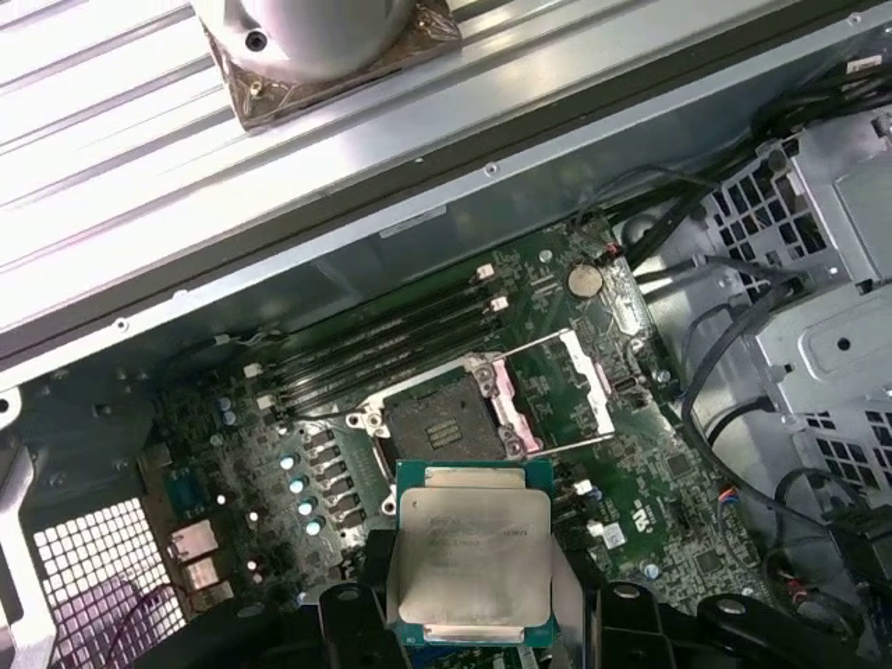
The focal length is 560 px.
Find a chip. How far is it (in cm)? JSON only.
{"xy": [441, 425], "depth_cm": 32.9}
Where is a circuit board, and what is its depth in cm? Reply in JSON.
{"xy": [289, 484], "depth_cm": 32.4}
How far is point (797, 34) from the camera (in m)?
0.19
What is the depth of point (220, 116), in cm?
37.6
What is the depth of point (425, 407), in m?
0.33
